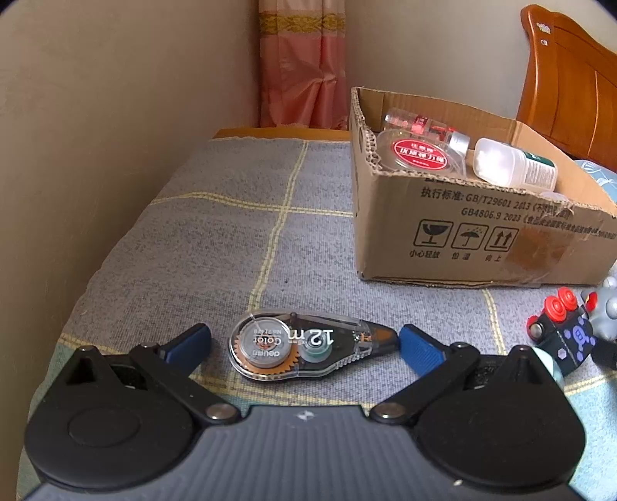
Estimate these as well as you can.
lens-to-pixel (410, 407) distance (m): 0.061
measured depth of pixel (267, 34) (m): 0.558
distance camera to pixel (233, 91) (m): 0.560
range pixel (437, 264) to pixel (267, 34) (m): 0.714
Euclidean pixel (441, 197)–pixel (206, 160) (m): 0.260
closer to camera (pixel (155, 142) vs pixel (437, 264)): pixel (437, 264)
